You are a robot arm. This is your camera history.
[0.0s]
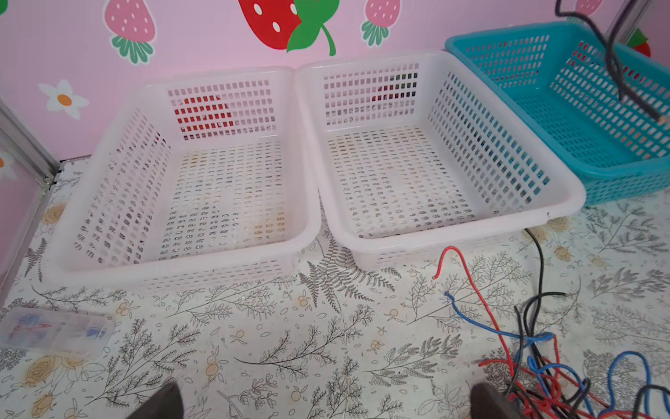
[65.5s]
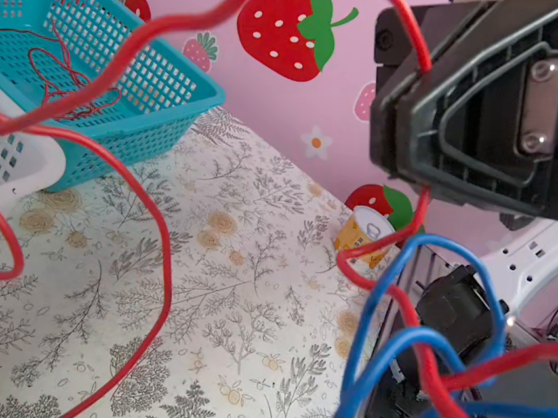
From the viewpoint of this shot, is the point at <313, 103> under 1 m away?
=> yes
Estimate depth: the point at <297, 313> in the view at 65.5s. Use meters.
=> 0.523 m
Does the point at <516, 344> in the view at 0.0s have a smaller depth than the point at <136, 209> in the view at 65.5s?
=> yes
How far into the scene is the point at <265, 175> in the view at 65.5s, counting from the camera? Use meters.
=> 0.703 m
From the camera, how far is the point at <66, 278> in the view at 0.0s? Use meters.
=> 0.252 m
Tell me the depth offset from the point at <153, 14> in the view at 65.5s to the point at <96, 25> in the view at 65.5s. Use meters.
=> -0.236 m
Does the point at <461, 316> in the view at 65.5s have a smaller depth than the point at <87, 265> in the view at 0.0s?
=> no
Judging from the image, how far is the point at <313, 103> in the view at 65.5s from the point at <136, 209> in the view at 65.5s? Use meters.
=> 0.395 m
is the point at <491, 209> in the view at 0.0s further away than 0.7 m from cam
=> no
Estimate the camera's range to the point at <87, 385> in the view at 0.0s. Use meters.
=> 0.290 m
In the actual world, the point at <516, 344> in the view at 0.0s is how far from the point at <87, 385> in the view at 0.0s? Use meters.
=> 0.455 m
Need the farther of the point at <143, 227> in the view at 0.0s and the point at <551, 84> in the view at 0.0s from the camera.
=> the point at <551, 84> in the view at 0.0s
